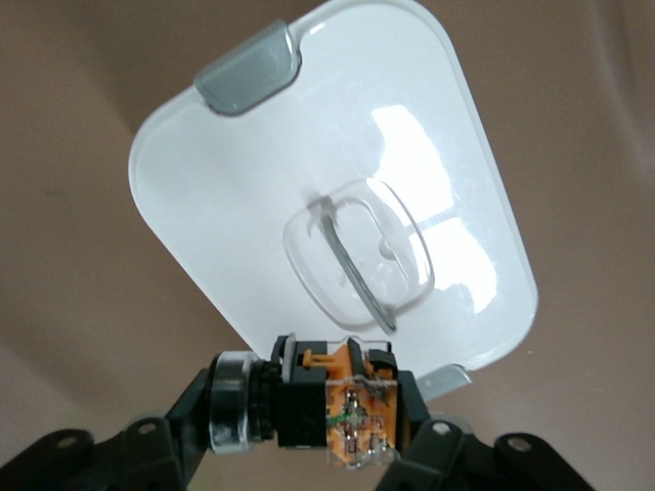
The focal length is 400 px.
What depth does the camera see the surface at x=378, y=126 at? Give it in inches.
That's 10.2 inches.
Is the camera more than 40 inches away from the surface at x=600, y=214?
no
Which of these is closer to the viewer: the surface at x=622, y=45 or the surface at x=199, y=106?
The surface at x=199, y=106 is closer.
